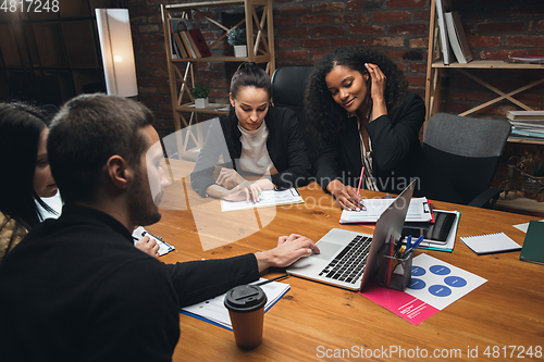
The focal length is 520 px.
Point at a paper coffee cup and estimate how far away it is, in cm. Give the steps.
Location: (246, 314)
Edges: (244, 285), (249, 348)
Apparent size = √((249 − 244)² + (348 − 285)²) = 63 px
Physical size ≈ 14.1 cm
Distance = focal length × physical size / apparent size = 520 × 14.1 / 63 = 116.4 cm
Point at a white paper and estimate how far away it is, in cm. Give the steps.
Location: (222, 313)
Edges: (182, 312), (289, 287)
Apparent size = √((289 − 182)² + (312 − 287)²) = 110 px
Physical size ≈ 27.9 cm
Distance = focal length × physical size / apparent size = 520 × 27.9 / 110 = 131.9 cm
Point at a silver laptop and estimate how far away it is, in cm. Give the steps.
Location: (354, 249)
Edges: (311, 279), (415, 184)
Apparent size = √((415 − 311)² + (279 − 184)²) = 141 px
Physical size ≈ 39.8 cm
Distance = focal length × physical size / apparent size = 520 × 39.8 / 141 = 146.8 cm
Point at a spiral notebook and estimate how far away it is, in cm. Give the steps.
Location: (490, 244)
Edges: (459, 238), (520, 246)
Apparent size = √((520 − 459)² + (246 − 238)²) = 62 px
Physical size ≈ 18.6 cm
Distance = focal length × physical size / apparent size = 520 × 18.6 / 62 = 156.0 cm
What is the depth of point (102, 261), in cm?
92.7
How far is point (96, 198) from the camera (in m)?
1.026
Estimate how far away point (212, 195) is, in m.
2.054
